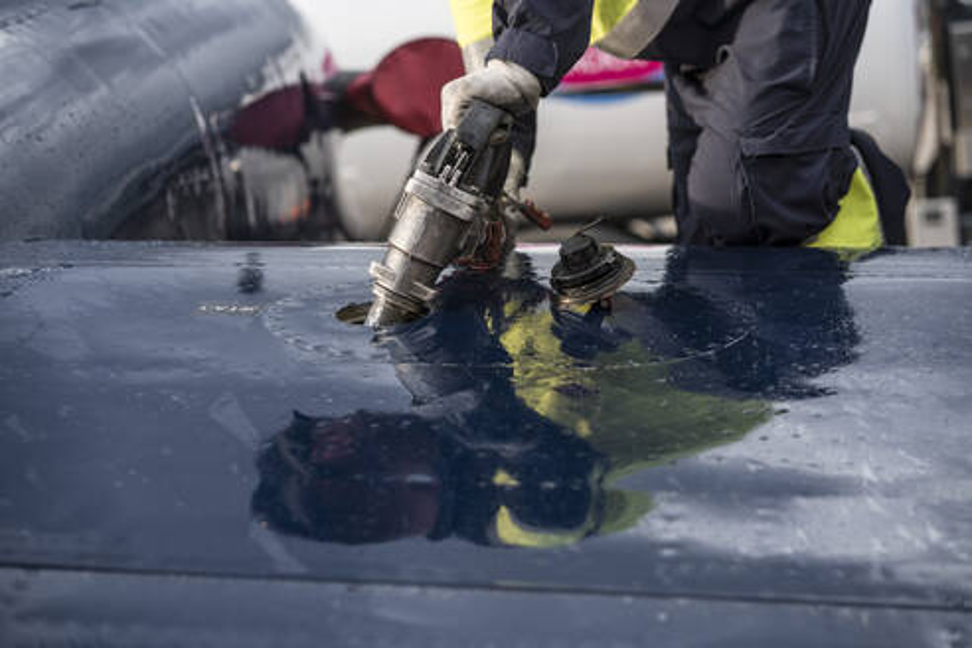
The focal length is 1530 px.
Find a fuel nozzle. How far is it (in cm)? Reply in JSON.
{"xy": [441, 212], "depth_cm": 159.3}
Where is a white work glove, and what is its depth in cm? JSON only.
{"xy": [490, 89], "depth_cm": 165.7}
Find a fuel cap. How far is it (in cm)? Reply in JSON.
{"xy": [589, 271], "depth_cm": 160.5}
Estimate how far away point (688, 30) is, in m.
2.066
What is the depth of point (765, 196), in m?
2.020
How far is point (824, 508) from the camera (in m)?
1.179
